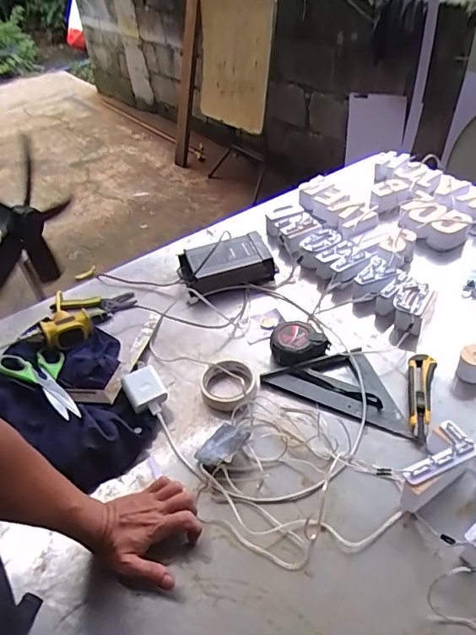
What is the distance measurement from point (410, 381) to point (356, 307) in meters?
0.22

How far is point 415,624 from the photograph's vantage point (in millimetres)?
528

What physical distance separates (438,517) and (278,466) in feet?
0.69

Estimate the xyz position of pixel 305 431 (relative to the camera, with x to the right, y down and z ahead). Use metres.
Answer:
(0.100, 0.168, 0.714)

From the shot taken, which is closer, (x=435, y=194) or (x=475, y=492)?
(x=475, y=492)

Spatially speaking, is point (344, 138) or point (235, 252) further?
point (344, 138)

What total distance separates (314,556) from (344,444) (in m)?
0.16

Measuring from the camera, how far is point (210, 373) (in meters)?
0.81

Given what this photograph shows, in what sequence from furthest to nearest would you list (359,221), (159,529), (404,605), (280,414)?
(359,221) → (280,414) → (159,529) → (404,605)

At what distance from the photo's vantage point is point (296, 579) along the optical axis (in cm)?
57.4

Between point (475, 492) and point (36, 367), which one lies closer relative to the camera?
point (475, 492)

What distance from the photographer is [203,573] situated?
0.59 meters

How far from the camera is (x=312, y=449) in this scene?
69.2 cm

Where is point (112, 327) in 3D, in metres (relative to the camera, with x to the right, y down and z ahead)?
(-0.242, 0.019, 0.940)

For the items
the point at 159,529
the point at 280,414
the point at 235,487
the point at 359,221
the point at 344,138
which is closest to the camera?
the point at 159,529

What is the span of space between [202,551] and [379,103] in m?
2.30

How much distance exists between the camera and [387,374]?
2.594ft

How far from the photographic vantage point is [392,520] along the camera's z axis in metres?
0.61

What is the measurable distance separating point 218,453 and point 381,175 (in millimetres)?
889

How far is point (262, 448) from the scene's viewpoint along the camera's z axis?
703mm

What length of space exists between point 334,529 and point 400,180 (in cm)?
88.7

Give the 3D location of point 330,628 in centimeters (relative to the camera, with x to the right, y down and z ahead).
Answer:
(10.2, 34.2, 53.6)

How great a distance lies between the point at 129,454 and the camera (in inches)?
27.45
